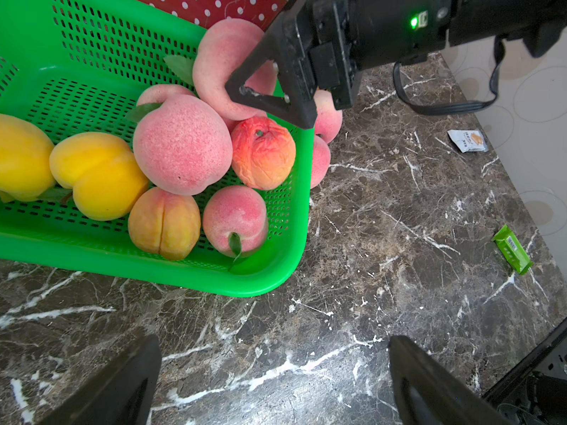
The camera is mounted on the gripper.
(1) Which object has the greater depth, the desk at x=376, y=220 or the yellow peaches at x=100, y=172?
Solution: desk
(2) I'm trying to figure out if the pink-and-cream round peach at x=181, y=147 or the green snack wrapper at x=511, y=250 is closer to the camera. Which?
Solution: pink-and-cream round peach
(3) Calculate the distance from the orange-red peach at x=263, y=154 to the green snack wrapper at x=511, y=250. Use m.
Solution: 0.531
(4) Estimate the pink-and-cream round peach at x=181, y=147's real width, not how big it looks in the image. Use m.
Solution: 0.078
(5) Distance, the pink-and-cream round peach at x=181, y=147 to the yellow peaches at x=100, y=172? Use m.
Solution: 0.091
